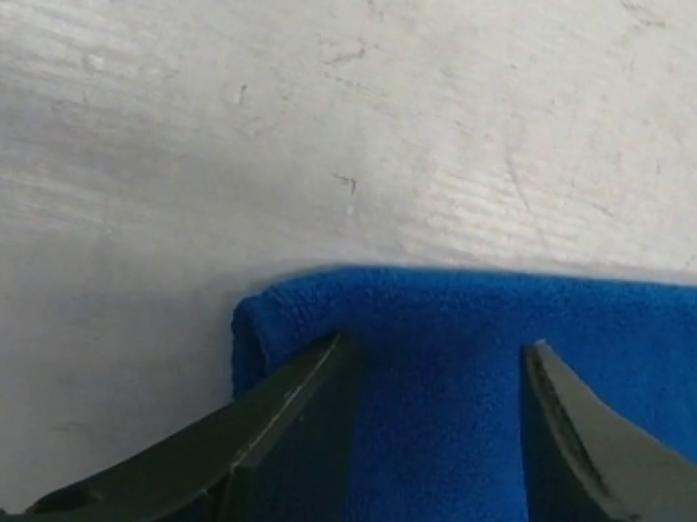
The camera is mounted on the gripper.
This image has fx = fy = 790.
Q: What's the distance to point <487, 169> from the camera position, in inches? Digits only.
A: 6.6
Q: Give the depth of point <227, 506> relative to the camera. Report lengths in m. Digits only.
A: 0.077
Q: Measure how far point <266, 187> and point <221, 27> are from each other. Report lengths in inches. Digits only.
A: 1.1
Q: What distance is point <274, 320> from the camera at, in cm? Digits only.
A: 14.5
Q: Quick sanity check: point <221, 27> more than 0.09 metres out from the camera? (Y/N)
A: Y
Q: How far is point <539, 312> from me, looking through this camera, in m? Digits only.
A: 0.176
